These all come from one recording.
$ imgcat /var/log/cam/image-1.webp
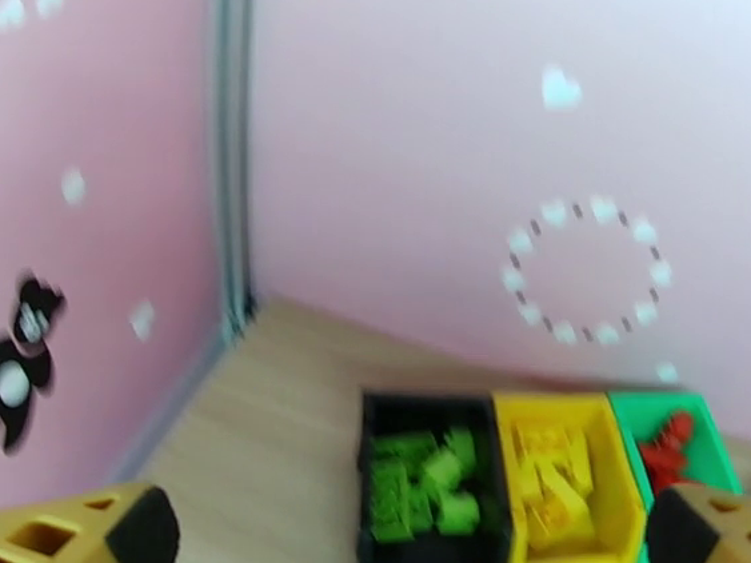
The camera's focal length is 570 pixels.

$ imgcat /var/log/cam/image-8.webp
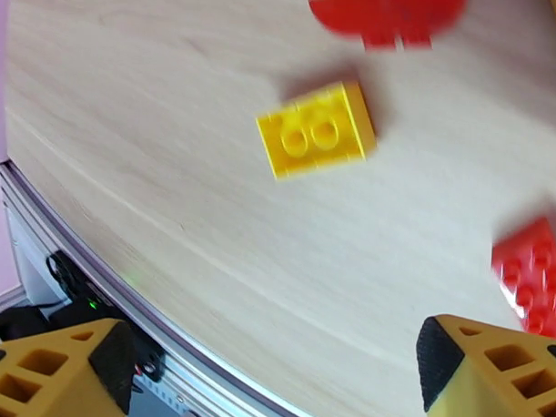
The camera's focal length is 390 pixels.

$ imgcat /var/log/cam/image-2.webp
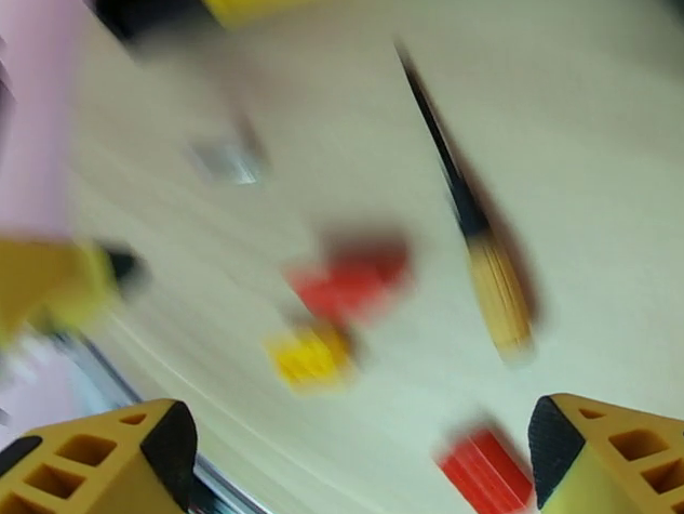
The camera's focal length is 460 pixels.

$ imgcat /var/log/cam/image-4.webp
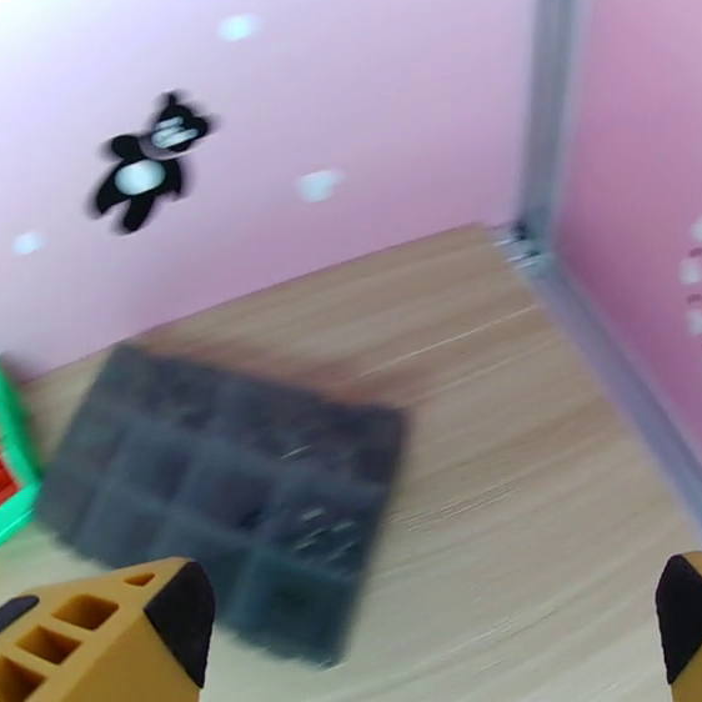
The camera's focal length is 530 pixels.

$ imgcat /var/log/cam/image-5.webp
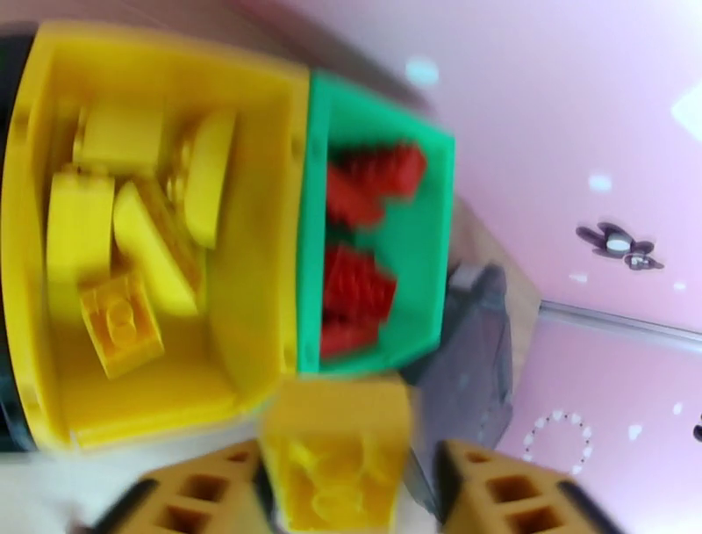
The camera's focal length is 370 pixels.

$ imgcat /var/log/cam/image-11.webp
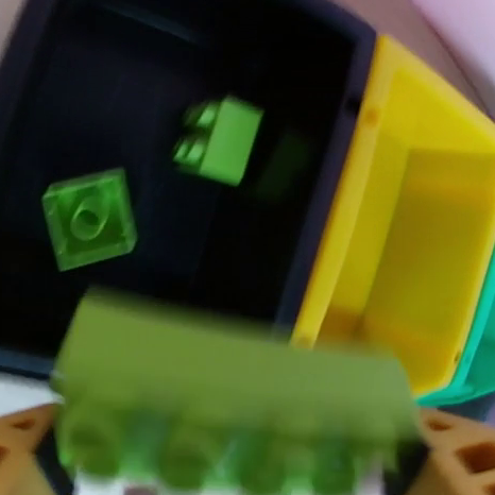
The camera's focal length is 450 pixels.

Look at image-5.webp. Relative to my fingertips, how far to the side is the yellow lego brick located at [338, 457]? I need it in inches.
Left 0.2 in
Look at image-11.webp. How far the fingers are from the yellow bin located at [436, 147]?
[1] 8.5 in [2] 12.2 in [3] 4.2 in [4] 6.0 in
1
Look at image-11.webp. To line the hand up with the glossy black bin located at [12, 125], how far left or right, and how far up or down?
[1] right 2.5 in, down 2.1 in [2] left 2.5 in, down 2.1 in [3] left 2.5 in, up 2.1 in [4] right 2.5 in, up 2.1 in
3
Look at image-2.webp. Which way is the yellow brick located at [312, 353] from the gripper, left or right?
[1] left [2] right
1
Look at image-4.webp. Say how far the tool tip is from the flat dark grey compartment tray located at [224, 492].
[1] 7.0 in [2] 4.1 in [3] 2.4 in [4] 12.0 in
4
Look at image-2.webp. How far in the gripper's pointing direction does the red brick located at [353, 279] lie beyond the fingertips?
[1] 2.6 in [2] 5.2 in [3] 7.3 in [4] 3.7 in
2
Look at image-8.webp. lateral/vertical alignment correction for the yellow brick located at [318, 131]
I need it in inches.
Right 0.7 in, up 0.6 in
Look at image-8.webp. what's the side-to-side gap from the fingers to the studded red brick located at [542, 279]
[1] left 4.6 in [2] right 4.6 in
2
